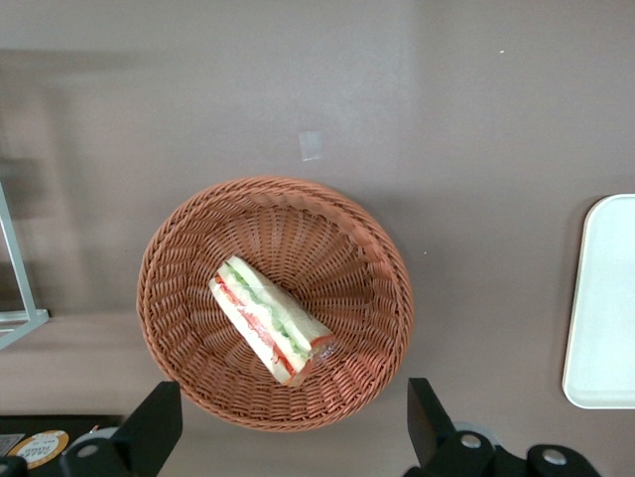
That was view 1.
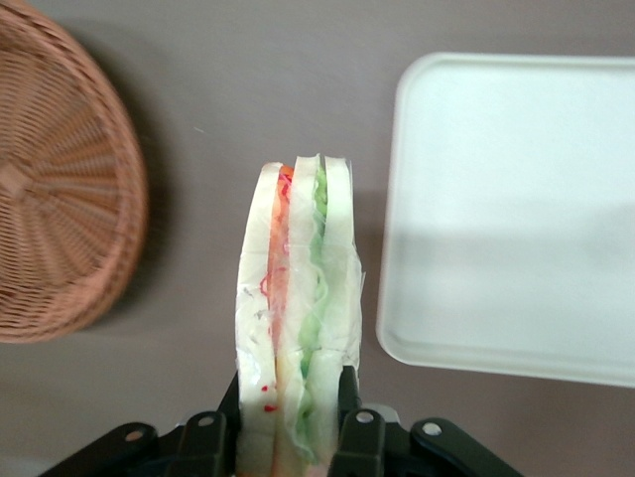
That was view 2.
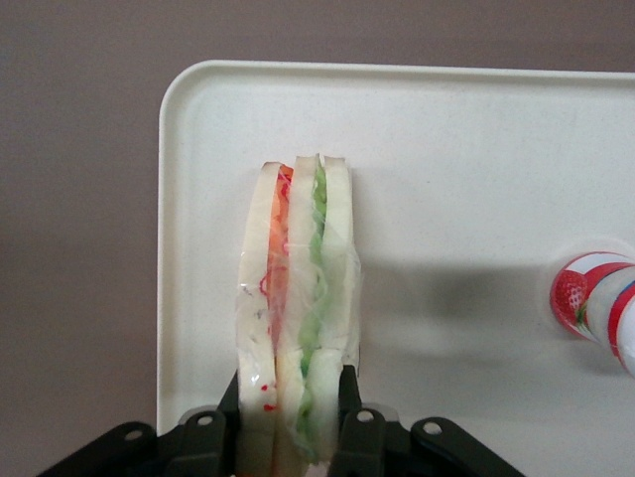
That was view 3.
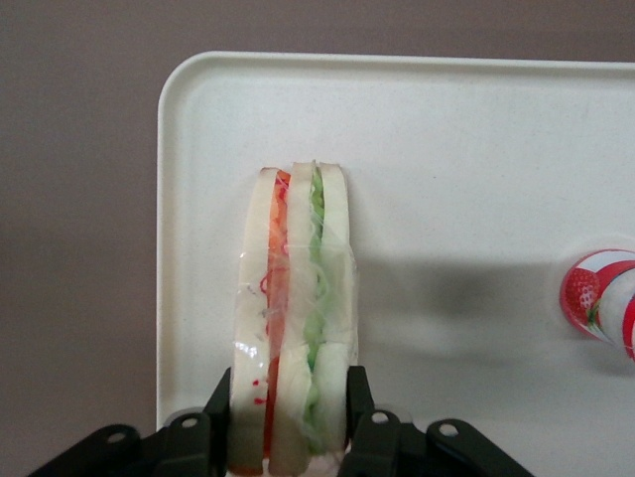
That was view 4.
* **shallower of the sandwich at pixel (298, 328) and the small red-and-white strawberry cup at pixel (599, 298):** sandwich
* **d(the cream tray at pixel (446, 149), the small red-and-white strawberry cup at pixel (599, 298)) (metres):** 0.103
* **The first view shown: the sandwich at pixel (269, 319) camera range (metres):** 0.369
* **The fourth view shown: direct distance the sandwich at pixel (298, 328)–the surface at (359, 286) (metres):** 0.085
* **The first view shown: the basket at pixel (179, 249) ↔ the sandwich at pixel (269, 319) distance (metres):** 0.134
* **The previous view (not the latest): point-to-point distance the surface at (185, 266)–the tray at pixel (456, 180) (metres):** 0.170
